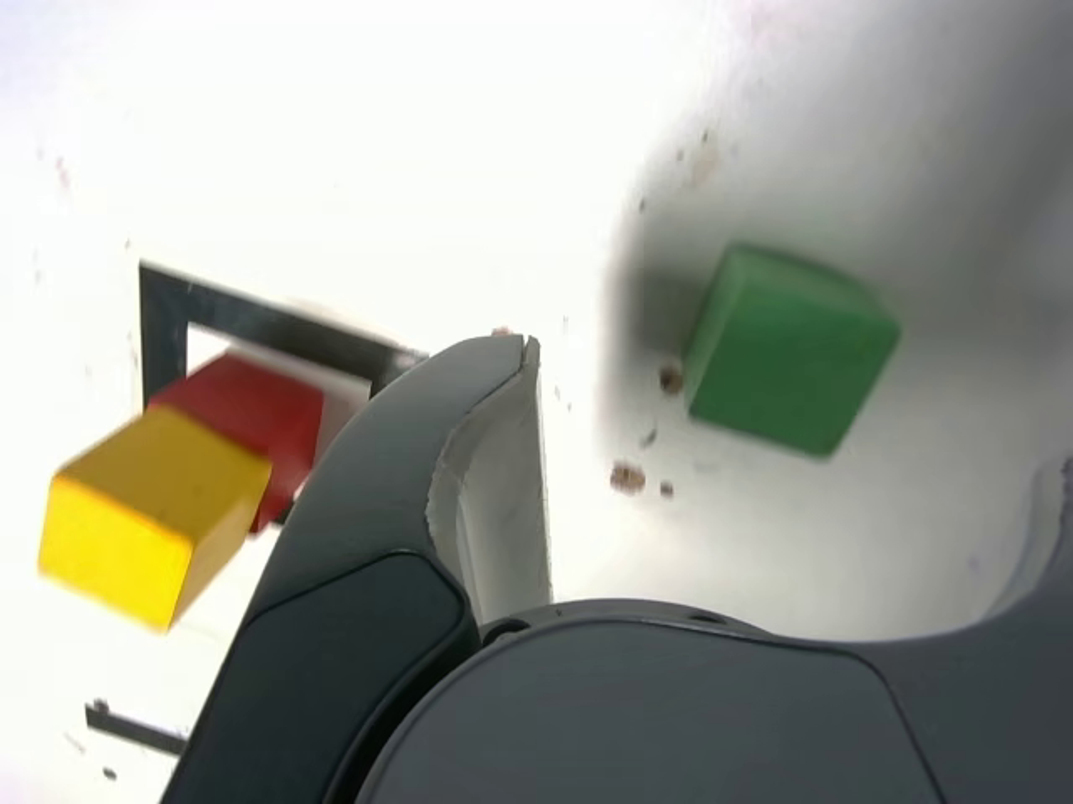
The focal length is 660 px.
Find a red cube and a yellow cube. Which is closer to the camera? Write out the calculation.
Red cube: pixel (265, 411), depth ≈ 21.5 cm
Yellow cube: pixel (151, 511), depth ≈ 17.0 cm
Compare the depths: 17.0 < 21.5
Closer to the camera: yellow cube
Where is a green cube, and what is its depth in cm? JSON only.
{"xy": [792, 344], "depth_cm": 15.6}
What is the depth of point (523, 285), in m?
0.204
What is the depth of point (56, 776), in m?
0.394
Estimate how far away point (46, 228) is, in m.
0.225
